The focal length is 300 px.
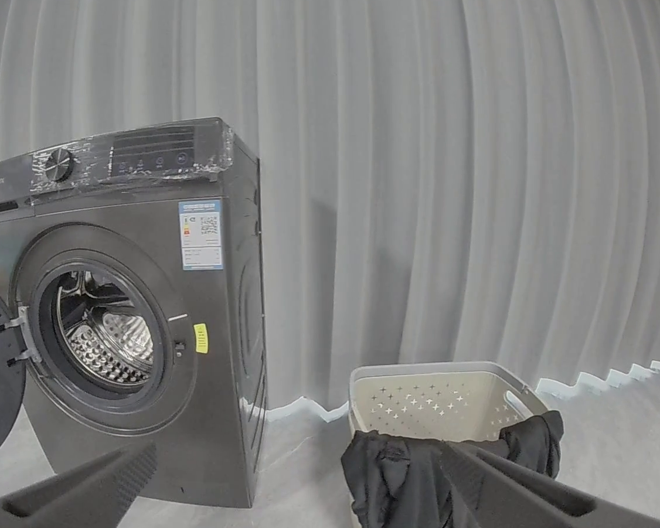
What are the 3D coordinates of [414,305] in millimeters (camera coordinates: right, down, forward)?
(265, 125, 941)

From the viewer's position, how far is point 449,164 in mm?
902

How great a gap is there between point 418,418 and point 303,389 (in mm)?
507

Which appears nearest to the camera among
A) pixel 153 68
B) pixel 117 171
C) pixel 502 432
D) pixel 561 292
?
pixel 117 171

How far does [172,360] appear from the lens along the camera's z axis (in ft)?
1.635

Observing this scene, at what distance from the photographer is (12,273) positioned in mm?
429

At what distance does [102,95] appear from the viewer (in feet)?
2.599

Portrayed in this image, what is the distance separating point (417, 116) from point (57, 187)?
891 mm

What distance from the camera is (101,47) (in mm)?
741

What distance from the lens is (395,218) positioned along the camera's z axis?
92.4cm

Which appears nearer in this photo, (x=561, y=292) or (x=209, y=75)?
(x=209, y=75)

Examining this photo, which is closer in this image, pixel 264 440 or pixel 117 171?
pixel 117 171

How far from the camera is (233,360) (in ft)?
1.661

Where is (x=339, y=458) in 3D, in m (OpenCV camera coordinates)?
(0.040, 0.580, 0.808)

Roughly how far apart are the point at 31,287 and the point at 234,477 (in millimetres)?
609

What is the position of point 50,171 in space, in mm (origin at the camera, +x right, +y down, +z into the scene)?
(-480, -176, 390)

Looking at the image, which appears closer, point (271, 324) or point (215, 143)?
point (215, 143)

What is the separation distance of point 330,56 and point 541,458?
1.061 meters

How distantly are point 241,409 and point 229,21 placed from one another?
1.099 metres

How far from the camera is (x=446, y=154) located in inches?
35.26

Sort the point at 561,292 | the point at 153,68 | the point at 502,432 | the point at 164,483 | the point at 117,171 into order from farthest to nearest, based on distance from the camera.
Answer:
1. the point at 561,292
2. the point at 153,68
3. the point at 164,483
4. the point at 502,432
5. the point at 117,171

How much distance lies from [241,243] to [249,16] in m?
0.760

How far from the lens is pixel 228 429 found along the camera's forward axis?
52.9 centimetres
